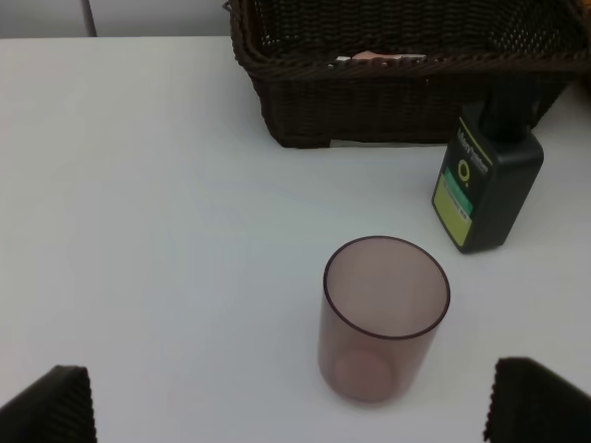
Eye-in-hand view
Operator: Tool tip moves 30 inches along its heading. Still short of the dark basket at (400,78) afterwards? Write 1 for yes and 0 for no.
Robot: 0
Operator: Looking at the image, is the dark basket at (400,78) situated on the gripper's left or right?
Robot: Right
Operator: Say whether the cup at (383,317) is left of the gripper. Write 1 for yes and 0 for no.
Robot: 0
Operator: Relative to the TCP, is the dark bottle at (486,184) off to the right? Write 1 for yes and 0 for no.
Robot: 1
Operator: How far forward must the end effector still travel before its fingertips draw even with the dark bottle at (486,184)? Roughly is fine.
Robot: 28 centimetres
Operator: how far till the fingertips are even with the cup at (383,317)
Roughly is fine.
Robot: 24 centimetres
